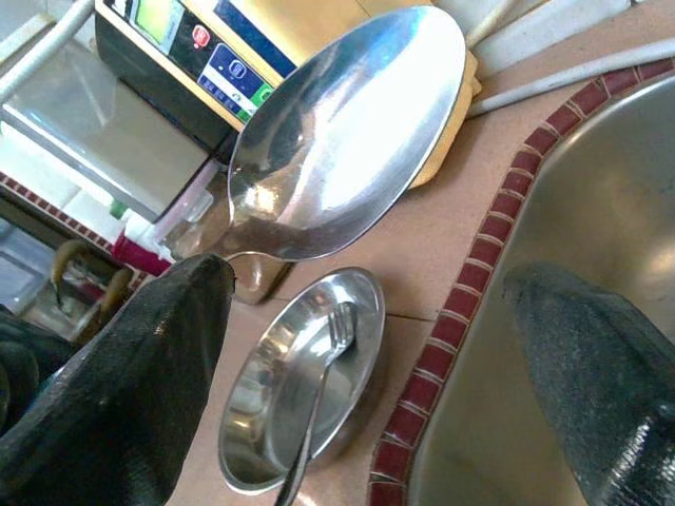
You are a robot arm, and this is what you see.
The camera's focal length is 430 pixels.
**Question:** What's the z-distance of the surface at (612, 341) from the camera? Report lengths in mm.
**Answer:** 65 mm.

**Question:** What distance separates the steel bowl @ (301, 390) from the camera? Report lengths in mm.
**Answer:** 303 mm.

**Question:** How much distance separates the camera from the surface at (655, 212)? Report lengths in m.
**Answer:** 0.297 m.

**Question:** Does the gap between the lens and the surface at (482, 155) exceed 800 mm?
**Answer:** No.

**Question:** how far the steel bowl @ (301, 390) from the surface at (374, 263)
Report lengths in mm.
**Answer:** 124 mm.

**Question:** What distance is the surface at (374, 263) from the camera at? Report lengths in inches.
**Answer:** 14.4 in.

